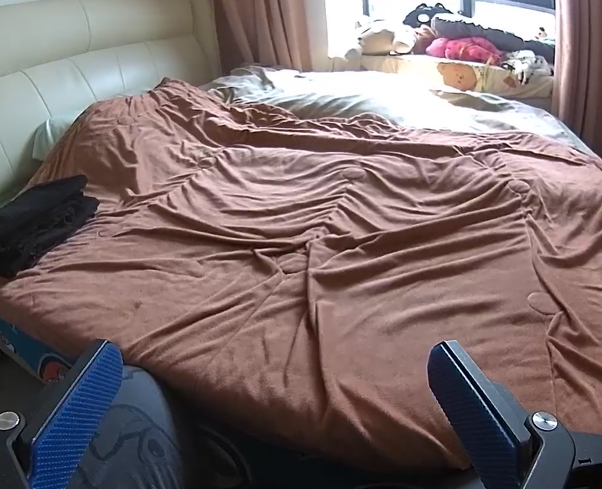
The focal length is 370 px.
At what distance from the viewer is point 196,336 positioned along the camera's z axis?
1.183 feet

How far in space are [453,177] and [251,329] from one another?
0.464 m

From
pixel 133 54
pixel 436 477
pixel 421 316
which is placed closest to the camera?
pixel 436 477

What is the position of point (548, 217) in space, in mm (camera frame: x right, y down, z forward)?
(382, -39, 490)

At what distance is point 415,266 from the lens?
0.442 metres

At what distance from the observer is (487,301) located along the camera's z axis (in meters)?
0.358

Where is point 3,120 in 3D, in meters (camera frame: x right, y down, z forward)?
(-0.883, -0.372, 0.826)

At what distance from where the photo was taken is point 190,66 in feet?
5.688

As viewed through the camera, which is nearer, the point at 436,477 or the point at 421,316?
the point at 436,477

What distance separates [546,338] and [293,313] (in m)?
0.263

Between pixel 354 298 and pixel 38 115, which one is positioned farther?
pixel 38 115

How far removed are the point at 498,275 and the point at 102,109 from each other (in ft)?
3.476

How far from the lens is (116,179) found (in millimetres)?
810

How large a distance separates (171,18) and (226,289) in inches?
68.07

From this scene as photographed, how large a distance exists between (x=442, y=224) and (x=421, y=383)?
28.3 centimetres

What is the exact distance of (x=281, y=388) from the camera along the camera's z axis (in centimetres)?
30.6

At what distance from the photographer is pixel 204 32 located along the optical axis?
1.759 m

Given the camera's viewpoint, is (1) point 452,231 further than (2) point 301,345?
Yes

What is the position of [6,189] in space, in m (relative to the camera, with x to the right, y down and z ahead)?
(-0.879, -0.164, 0.873)

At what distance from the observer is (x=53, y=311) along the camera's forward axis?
390 millimetres

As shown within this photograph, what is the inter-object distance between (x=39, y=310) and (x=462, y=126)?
3.069ft

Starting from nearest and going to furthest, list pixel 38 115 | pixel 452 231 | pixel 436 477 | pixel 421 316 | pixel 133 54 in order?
pixel 436 477 < pixel 421 316 < pixel 452 231 < pixel 38 115 < pixel 133 54

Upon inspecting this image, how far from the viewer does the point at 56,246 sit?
0.562 meters
